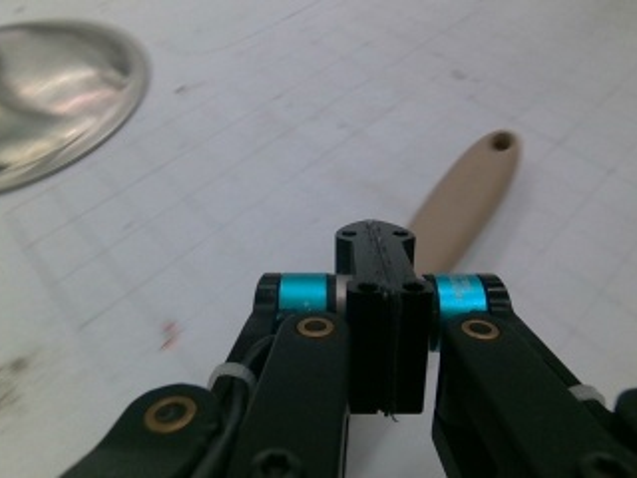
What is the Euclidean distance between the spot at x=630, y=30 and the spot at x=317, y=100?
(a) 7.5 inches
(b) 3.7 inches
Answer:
a
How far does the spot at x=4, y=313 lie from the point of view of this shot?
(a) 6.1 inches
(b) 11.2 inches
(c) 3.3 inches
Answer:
a
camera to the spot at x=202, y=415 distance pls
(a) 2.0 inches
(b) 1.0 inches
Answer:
a
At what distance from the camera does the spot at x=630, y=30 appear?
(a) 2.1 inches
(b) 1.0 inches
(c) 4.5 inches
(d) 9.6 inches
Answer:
d
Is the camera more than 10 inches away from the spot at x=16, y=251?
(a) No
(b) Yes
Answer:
a
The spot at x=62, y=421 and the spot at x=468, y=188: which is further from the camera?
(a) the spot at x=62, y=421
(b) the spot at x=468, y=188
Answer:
b
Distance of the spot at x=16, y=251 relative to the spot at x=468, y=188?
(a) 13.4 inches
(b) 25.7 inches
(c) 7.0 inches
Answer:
c
